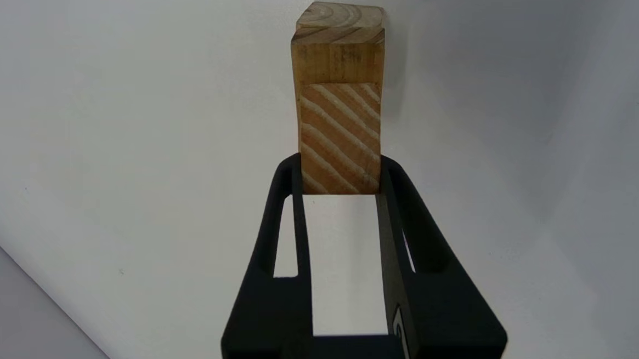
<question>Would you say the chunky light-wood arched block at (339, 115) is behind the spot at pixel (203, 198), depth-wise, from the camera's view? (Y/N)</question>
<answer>N</answer>
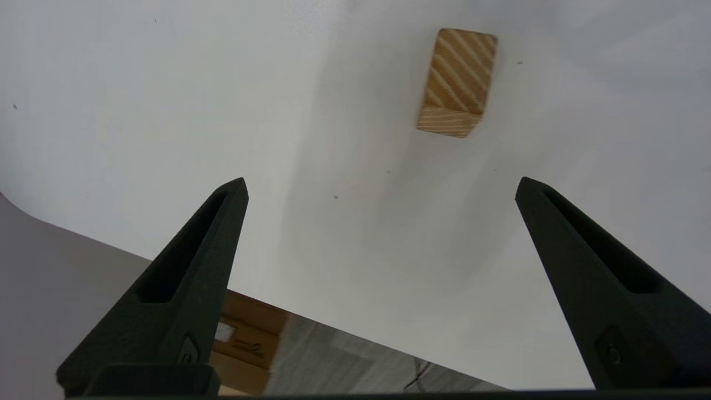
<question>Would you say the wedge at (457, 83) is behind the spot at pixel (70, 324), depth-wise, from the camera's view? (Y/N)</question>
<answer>N</answer>
